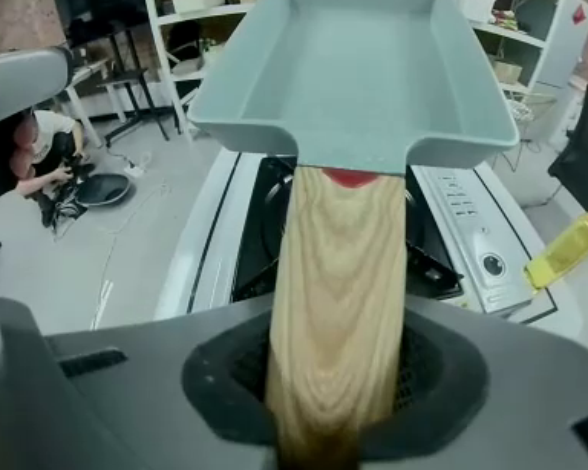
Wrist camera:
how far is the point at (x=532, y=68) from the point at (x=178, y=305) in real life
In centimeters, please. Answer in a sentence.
As the crow flies, the point at (x=178, y=305) to the point at (x=532, y=68) is 262.0 centimeters.
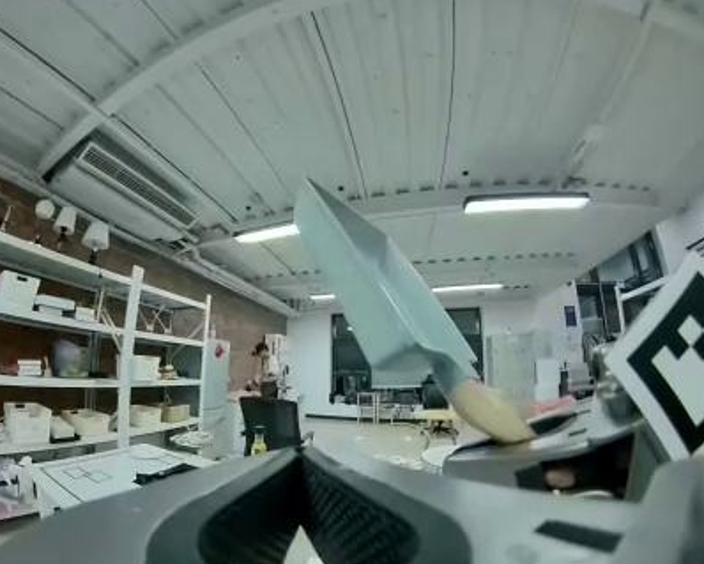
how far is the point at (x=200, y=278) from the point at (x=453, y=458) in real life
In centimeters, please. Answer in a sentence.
As the crow flies, the point at (x=453, y=458) to the point at (x=200, y=278) is 409.6 centimeters.
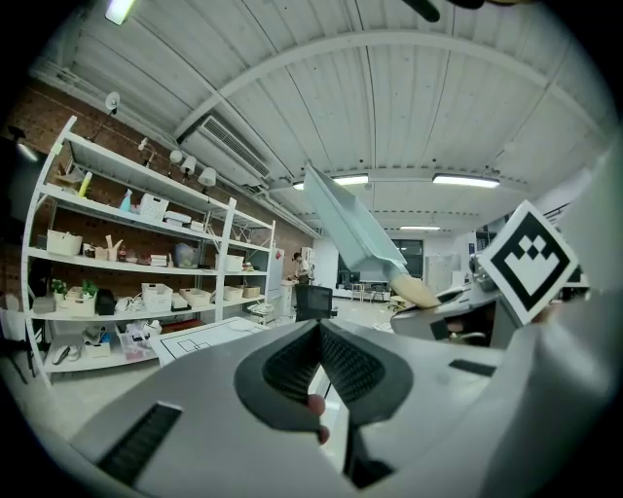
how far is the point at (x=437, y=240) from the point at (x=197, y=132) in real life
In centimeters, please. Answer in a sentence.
As the crow flies, the point at (x=197, y=132) to the point at (x=437, y=240) is 722.8 centimeters.
